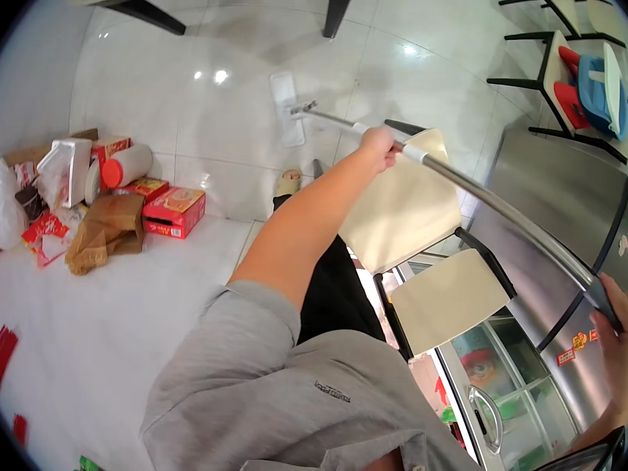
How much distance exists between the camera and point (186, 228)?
944 millimetres

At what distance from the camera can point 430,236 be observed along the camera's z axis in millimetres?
857

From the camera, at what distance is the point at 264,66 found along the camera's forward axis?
832 millimetres

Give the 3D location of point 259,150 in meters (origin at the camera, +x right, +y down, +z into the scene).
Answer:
(-0.243, -0.376, 1.012)

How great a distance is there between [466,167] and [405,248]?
64.1cm

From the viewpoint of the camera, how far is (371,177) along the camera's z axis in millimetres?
403

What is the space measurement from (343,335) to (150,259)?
77.6 cm

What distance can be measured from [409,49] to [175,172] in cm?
128.2

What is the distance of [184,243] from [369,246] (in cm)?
71.1

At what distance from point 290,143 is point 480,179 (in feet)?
3.428

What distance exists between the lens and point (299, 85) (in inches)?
35.10

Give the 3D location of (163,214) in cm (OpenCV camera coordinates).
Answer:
(-60.5, -8.3, 83.3)

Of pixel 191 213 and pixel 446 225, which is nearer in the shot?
pixel 446 225

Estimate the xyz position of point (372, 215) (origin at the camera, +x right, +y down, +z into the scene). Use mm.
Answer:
(189, -65, 759)

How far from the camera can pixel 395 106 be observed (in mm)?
954

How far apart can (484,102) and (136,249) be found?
5.820ft

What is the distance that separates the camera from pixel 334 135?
3.359ft

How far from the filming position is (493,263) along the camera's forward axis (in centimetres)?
58.7

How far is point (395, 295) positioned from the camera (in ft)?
2.417
